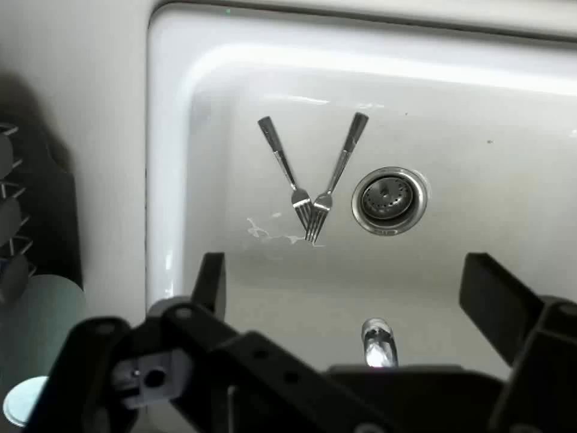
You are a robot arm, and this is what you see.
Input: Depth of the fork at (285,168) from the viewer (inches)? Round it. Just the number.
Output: 23
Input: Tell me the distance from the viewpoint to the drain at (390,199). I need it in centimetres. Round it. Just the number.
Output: 57
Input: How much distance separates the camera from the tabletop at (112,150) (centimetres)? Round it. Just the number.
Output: 48
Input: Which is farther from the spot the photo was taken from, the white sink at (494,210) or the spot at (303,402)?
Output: white sink at (494,210)
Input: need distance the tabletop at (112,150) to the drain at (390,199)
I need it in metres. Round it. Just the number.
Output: 0.34
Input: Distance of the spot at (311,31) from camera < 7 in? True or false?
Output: False.
